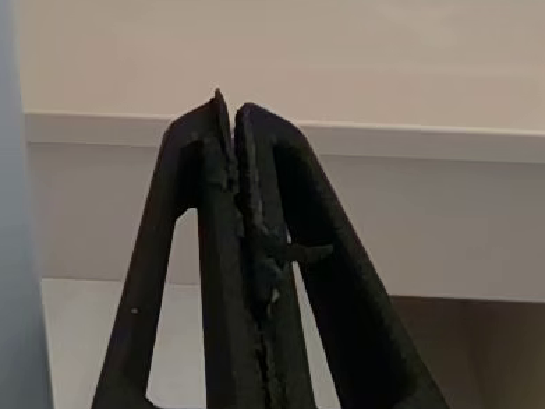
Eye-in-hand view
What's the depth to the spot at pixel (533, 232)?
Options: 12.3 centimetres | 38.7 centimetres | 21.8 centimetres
38.7 centimetres
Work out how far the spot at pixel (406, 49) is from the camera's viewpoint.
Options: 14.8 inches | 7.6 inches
14.8 inches
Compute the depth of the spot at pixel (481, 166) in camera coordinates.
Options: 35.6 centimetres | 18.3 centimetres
35.6 centimetres
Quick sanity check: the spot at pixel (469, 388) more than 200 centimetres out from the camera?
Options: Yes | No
No
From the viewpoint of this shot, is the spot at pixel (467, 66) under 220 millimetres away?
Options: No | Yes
No
